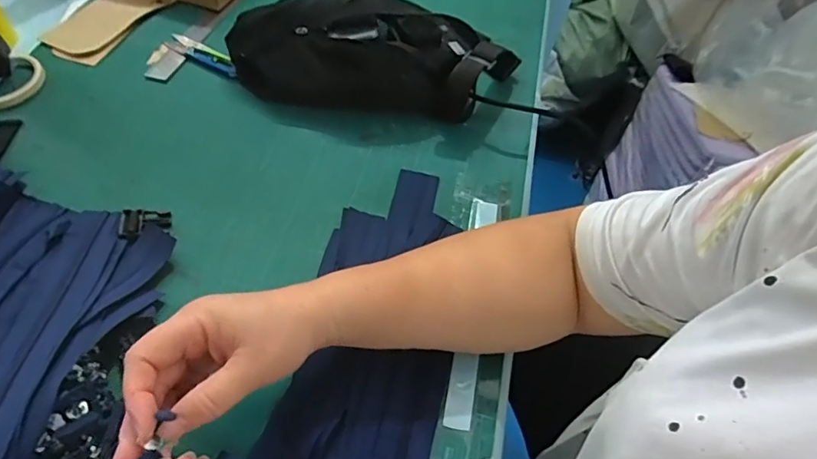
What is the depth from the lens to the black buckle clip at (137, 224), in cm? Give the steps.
Edges: (119, 224), (171, 224)
True size parallel to the image plane ≈ 4.7 cm
Size in pixels = 171 - 119 = 52 px
Focal length ≈ 490 px
Distance = focal length * true size / size in pixels = 490 * 4.7 / 52 = 44.3 cm
